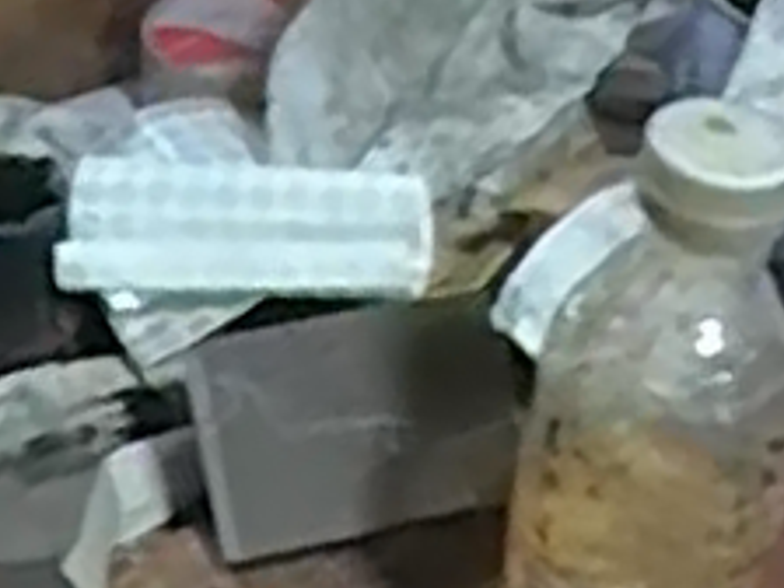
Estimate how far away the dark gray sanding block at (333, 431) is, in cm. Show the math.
Edge pixels: (199, 459), (522, 391)
Physical size ≈ 10.5 cm
Apparent size = sqrt((522 - 199)^2 + (459 - 391)^2) = 330 px
Focal length ≈ 2110 px
Depth = focal length * physical size / apparent size = 2110 * 10.5 / 330 = 67.1 cm
